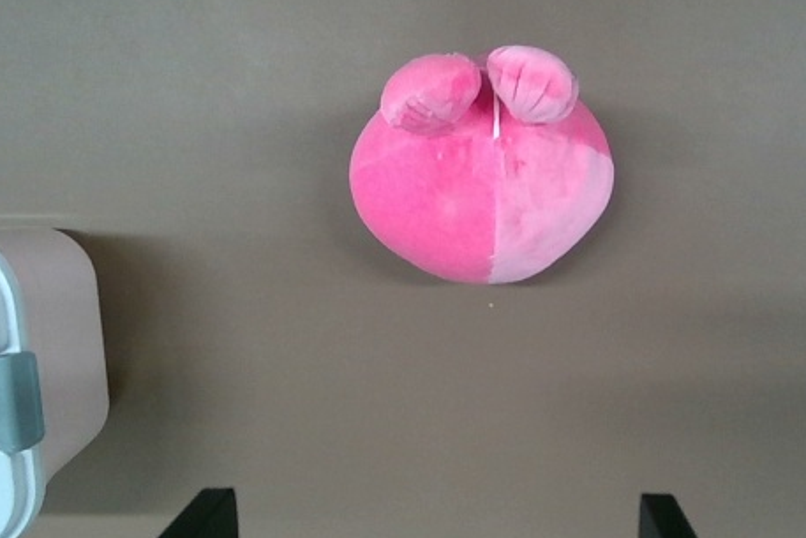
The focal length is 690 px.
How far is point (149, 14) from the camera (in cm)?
54.7
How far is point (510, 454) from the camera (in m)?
0.61
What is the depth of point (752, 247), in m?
0.57
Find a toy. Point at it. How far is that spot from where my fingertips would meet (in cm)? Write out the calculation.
Where the fingertips would meet: at (446, 510), depth ≈ 16.4 cm
Toy: at (480, 163), depth ≈ 42.0 cm
Ahead = object depth − fingertip depth = 42.0 − 16.4 = 25.6 cm
Right of the fingertips ≈ 0.4 cm
Down from the fingertips ≈ -12.0 cm
Total distance = √(ahead² + right² + down²) = √(25.6² + 0.4² + (-12.0)²) = 28.3 cm
